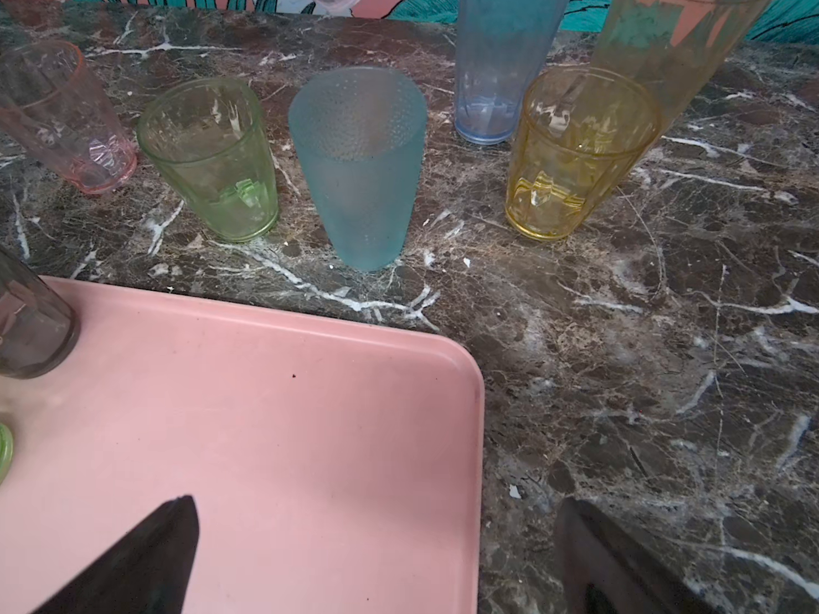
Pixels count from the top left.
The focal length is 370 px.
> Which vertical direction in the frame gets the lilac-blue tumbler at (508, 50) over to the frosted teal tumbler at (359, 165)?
Down
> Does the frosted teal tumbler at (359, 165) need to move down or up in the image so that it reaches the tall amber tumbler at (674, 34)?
Up
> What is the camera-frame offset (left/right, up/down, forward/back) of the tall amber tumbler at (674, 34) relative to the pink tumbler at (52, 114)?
Right 42.7 centimeters / up 1.3 centimeters / back 6.5 centimeters
